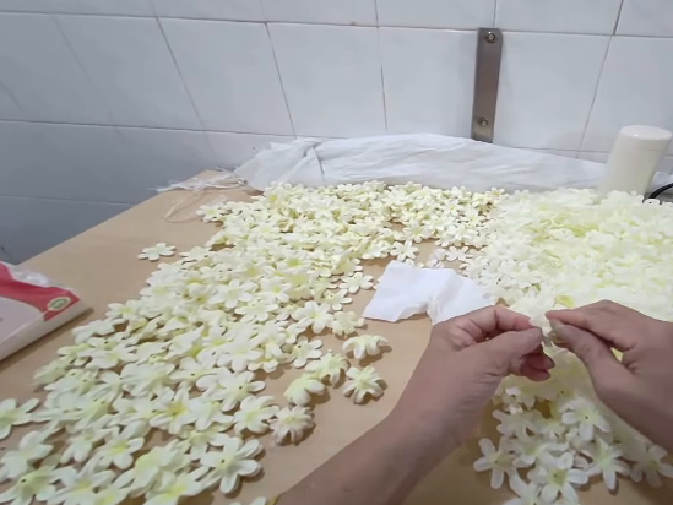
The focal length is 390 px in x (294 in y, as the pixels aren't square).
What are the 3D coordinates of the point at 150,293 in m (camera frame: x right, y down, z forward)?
(-0.162, 0.047, 0.448)

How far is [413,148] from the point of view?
0.539m

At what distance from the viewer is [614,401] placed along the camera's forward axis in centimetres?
17.6

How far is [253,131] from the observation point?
68.1 centimetres

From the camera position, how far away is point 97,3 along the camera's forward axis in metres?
0.592

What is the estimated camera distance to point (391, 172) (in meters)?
0.563

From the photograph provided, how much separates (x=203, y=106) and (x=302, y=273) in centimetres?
46.3

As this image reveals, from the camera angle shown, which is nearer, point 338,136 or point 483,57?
point 483,57

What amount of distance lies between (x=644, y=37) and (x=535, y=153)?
0.229m

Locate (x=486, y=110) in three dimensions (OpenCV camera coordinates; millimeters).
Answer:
(205, -269, 494)

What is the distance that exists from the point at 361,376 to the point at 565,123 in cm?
50.1

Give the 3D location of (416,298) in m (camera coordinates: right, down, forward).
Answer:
(0.079, 0.061, 0.387)

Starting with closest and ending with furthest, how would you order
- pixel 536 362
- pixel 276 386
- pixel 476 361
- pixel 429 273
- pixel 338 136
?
pixel 476 361, pixel 536 362, pixel 276 386, pixel 429 273, pixel 338 136

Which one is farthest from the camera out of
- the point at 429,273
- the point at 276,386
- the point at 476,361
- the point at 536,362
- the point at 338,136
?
the point at 338,136

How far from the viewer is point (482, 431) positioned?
10.83 inches

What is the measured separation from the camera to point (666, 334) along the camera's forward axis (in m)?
0.165

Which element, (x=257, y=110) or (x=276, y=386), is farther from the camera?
(x=257, y=110)

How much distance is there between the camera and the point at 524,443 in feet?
0.794

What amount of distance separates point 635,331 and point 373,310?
0.245 m

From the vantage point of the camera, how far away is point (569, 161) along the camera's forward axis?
1.595ft

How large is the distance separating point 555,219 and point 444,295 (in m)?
0.187

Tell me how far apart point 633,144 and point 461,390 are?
1.368ft
